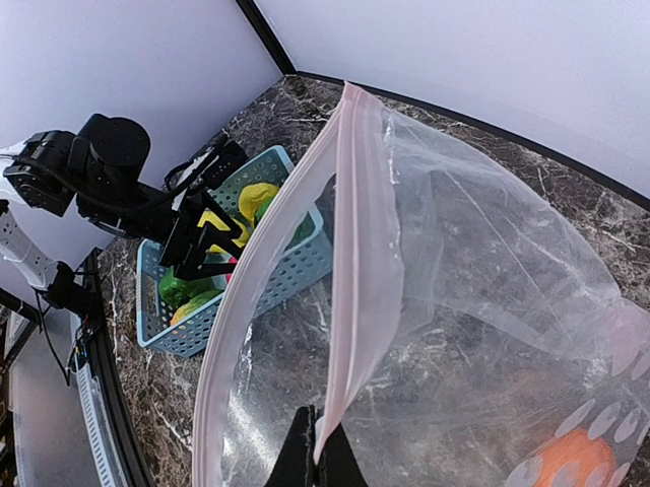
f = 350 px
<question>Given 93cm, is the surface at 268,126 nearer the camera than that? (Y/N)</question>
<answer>Y</answer>
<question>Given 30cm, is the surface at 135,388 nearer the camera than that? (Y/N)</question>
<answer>N</answer>
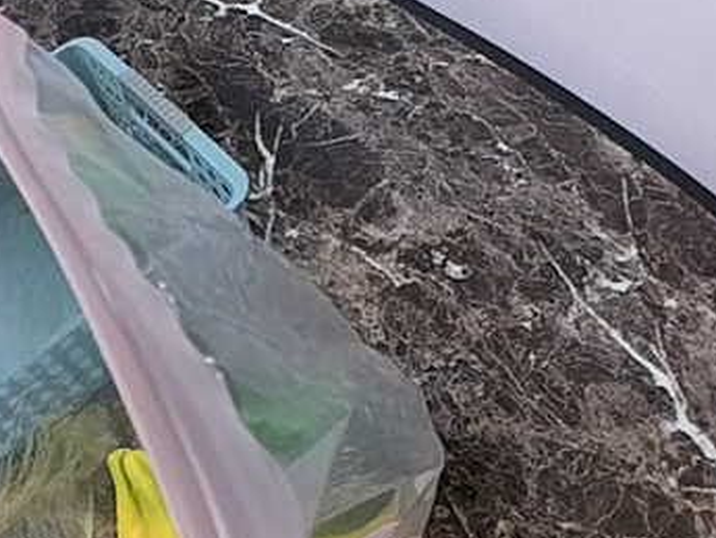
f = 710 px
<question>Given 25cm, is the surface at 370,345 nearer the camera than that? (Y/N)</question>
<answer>N</answer>
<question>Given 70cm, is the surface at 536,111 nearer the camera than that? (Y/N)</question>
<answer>Y</answer>
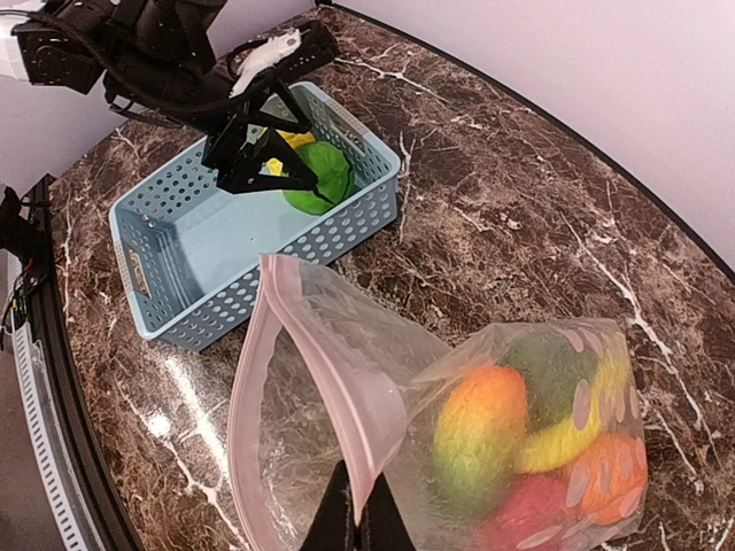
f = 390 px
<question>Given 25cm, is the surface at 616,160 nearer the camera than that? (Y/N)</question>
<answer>N</answer>
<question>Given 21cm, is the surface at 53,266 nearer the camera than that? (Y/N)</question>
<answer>N</answer>
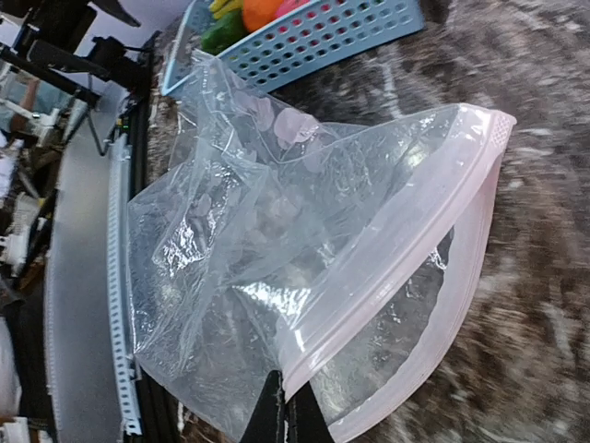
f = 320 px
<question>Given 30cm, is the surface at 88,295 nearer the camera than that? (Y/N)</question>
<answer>N</answer>
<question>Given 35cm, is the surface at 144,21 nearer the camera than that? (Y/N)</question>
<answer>N</answer>
